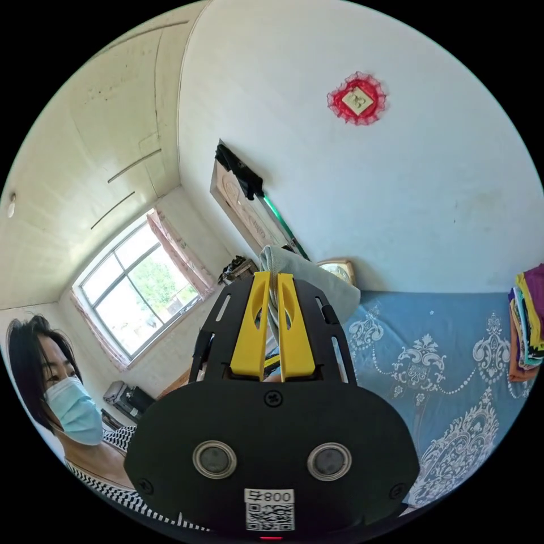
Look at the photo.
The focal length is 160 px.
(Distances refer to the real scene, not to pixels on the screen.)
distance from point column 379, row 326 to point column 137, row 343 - 5.22 metres
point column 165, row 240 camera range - 3.73 metres
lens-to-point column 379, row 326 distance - 1.03 metres
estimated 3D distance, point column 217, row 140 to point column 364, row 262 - 2.56 metres
